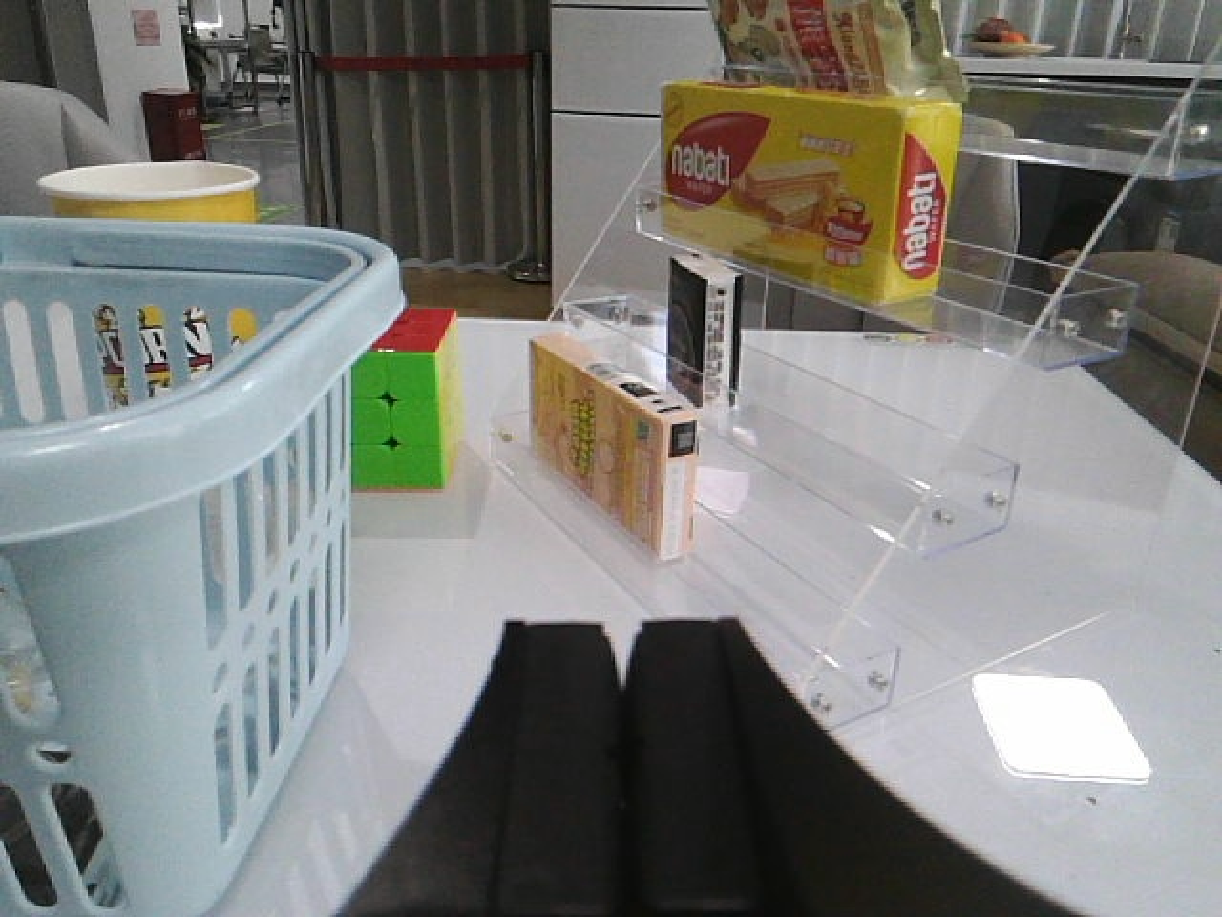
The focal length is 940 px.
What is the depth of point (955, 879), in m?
0.068
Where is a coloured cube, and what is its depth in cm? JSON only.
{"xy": [405, 400], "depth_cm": 55.8}
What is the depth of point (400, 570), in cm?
50.2
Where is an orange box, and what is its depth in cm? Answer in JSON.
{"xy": [611, 440], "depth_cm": 51.8}
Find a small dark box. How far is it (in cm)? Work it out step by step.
Location: (705, 331)
Edge pixels: (704, 258), (704, 407)
Span in the image = 407 - 258 = 149 px
True span ≈ 8.0 cm
Depth = focal length · true span / span in the image = 940 · 8.0 / 149 = 50.5 cm
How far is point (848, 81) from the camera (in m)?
0.501
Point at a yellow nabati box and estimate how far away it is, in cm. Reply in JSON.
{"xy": [812, 172], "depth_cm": 47.4}
